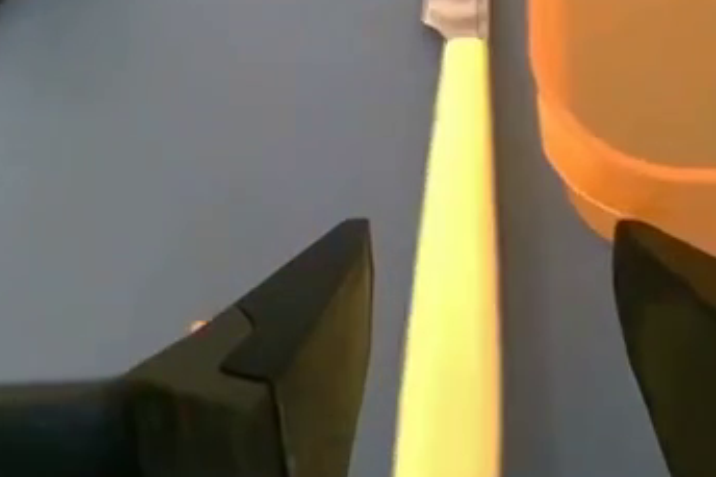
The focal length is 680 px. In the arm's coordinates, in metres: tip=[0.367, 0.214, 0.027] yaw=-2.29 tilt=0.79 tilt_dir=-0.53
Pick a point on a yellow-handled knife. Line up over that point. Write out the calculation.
Yellow-handled knife: at (456, 250)
Spot straight below the gripper: (509, 297)
Offset right in the picture: about -0.009 m
Offset up in the picture: about 0.009 m
Picture right, in the arm's axes = (cos(yaw), sin(yaw)) = (cos(-2.29), sin(-2.29)) = (-0.659, -0.752)
Picture up, in the arm's axes = (-sin(yaw), cos(yaw)) = (0.752, -0.659)
Move = offset right * picture right + offset up * picture up = -0.009 * (-0.659, -0.752) + 0.009 * (0.752, -0.659) = (0.013, 0.001) m
Goal = tip + move = (0.367, 0.214) + (0.013, 0.001) = (0.380, 0.215) m
Distance to move = sqrt(0.013^2 + 0.001^2) = 0.013 m
Lined up before the move (within 0.02 m)? 0.013 < 0.02, so yes
